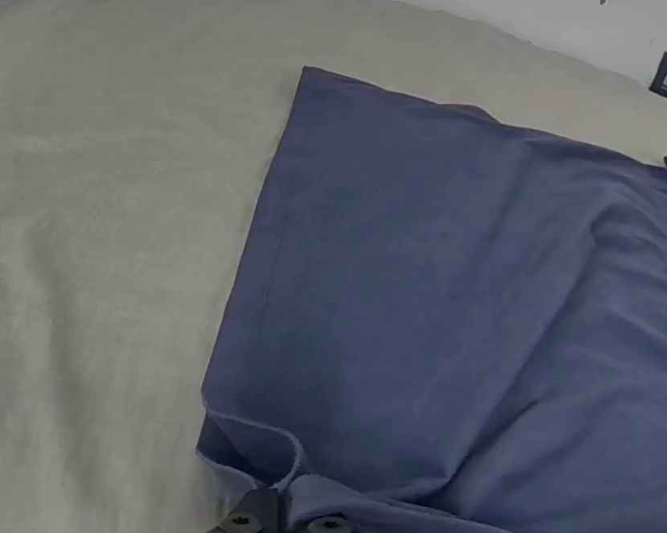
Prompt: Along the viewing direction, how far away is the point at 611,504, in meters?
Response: 0.182

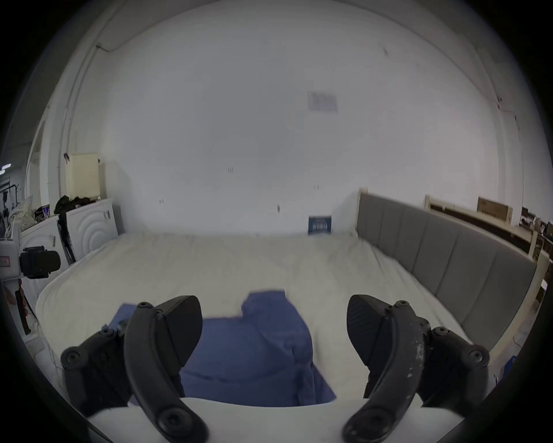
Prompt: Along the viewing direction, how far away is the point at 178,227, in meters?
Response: 1.209

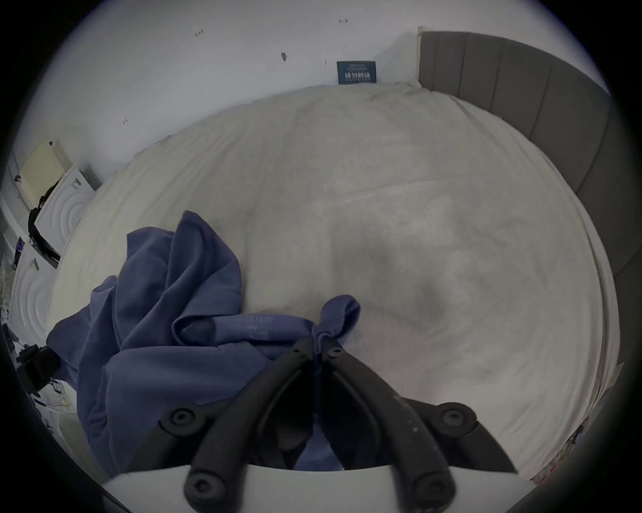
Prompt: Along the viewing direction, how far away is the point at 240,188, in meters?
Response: 0.202

